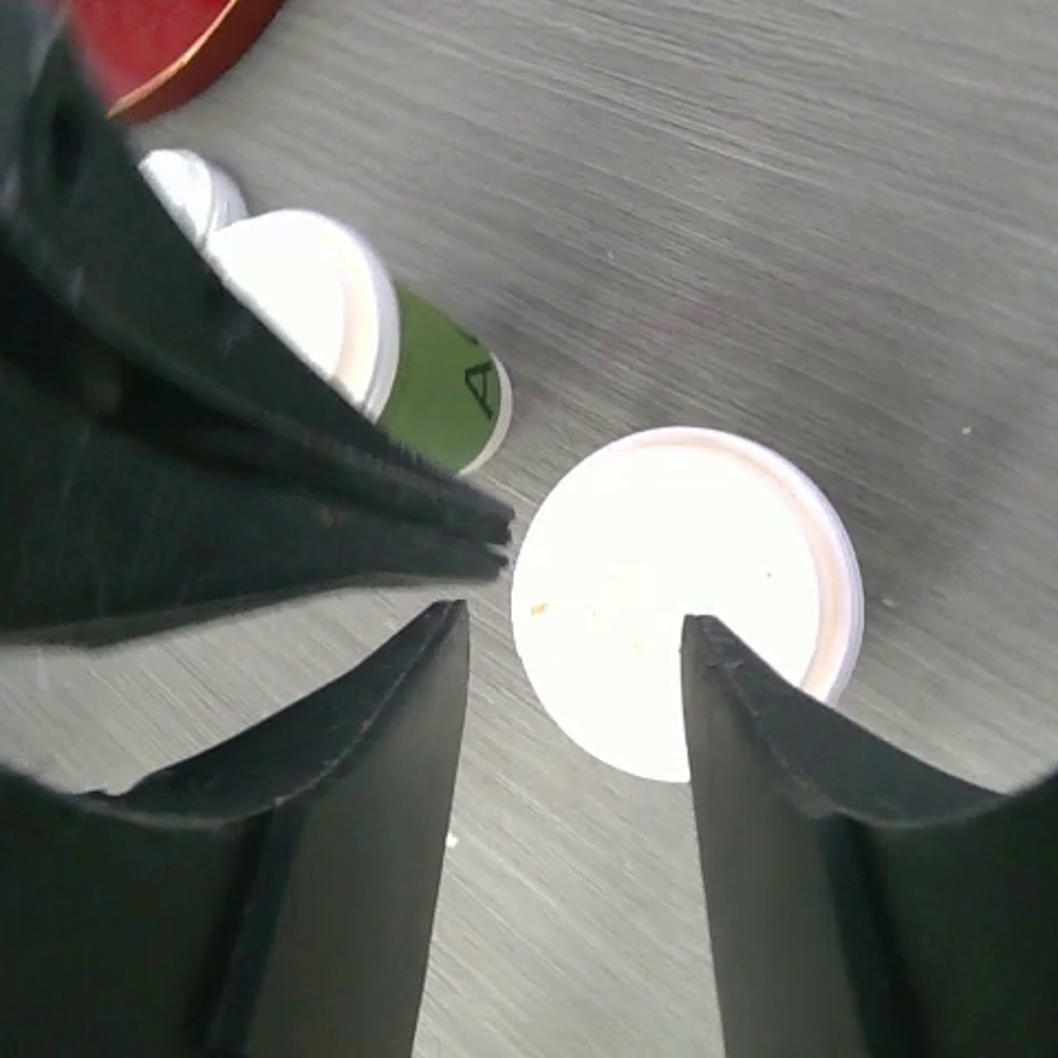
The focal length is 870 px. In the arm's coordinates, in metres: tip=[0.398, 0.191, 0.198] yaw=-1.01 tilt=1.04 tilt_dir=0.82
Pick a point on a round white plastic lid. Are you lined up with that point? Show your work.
Round white plastic lid: pixel (684, 519)
Spot straight below the gripper: (782, 629)
Gap right in the picture ≈ 0.001 m
Gap up in the picture ≈ 0.026 m
Picture right, in the arm's axes = (cos(yaw), sin(yaw)) = (cos(-1.01), sin(-1.01)) = (0.532, -0.847)
Picture up, in the arm's axes = (-sin(yaw), cos(yaw)) = (0.847, 0.532)
Move = gap right × picture right + gap up × picture up = 0.001 × (0.532, -0.847) + 0.026 × (0.847, 0.532) = (0.023, 0.013) m
Target = tip + move = (0.398, 0.191) + (0.023, 0.013) = (0.421, 0.204) m
Length of the move = √(0.023² + 0.013²) = 0.026 m
Lined up (within 0.02 m)? 0.026 ≥ 0.02, so no
